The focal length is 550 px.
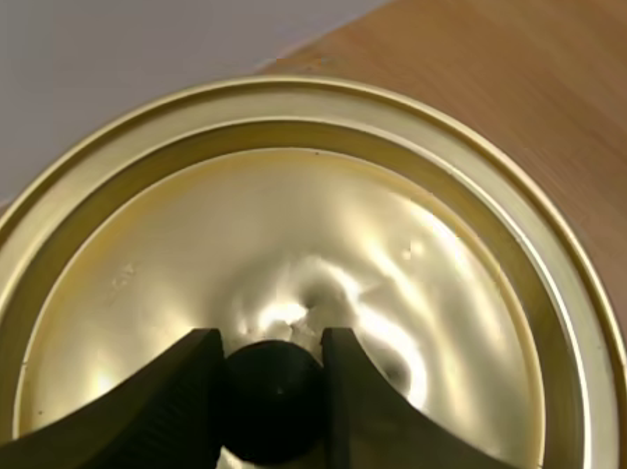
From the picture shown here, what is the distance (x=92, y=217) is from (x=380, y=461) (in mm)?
118

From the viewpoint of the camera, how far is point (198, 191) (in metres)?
0.16

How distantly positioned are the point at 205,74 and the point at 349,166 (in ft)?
0.83

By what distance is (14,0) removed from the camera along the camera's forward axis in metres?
0.26

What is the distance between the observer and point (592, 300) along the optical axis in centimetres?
13.8

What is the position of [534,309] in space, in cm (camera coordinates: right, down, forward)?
(5.8, 2.0, 14.3)

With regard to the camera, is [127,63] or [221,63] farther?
[221,63]

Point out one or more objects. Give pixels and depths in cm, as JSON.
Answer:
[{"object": "lid", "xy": [433, 256], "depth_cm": 14.9}]

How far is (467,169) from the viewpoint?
0.14 m

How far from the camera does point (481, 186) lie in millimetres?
143

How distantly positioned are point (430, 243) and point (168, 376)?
8.1cm

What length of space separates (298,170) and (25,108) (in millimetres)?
231

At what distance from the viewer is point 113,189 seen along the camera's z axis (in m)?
0.15

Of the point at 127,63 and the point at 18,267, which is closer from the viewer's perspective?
the point at 18,267

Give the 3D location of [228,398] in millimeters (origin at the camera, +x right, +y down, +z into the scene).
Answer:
(-18, 35, 119)

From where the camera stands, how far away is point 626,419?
0.13 metres

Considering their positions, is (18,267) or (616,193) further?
(616,193)

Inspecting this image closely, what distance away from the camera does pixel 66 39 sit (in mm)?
294
